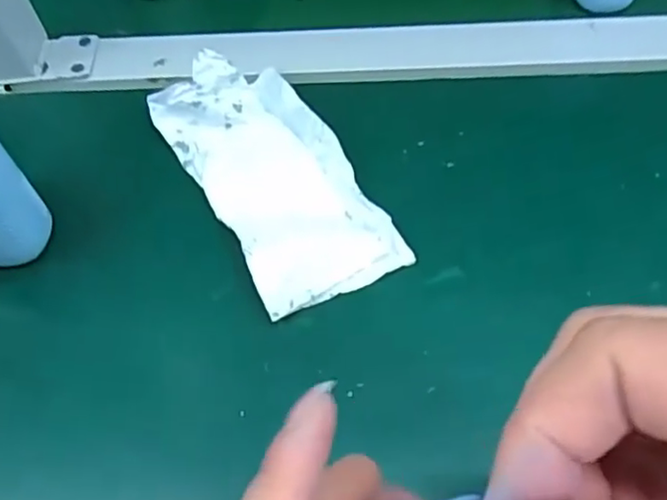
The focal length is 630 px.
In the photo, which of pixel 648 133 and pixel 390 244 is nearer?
pixel 390 244

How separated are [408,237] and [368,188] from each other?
34 mm

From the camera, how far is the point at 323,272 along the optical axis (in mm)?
295

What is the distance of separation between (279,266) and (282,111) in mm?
111

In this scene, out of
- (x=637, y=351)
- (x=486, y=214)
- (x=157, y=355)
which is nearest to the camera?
(x=637, y=351)

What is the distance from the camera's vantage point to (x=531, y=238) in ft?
1.023

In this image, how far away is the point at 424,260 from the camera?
301mm

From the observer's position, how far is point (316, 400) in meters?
0.146

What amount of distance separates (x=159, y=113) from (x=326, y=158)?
0.099 m

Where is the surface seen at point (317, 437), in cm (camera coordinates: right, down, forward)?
(-0.4, 4.3, 14.4)

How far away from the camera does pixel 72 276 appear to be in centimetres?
32.0

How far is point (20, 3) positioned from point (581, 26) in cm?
34.1

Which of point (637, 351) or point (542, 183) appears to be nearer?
point (637, 351)

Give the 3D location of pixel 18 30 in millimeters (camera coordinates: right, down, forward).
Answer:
(-185, -129, 368)

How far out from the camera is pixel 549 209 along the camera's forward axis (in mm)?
322

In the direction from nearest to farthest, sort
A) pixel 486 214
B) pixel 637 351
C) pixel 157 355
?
pixel 637 351
pixel 157 355
pixel 486 214

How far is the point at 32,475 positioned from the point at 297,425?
6.90 inches

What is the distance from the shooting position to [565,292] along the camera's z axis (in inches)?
11.55

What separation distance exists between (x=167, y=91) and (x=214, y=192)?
0.066m

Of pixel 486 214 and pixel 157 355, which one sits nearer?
pixel 157 355

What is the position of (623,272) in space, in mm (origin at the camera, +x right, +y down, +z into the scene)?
(137, 11, 296)

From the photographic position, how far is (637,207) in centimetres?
31.7

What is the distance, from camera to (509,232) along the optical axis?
1.030ft
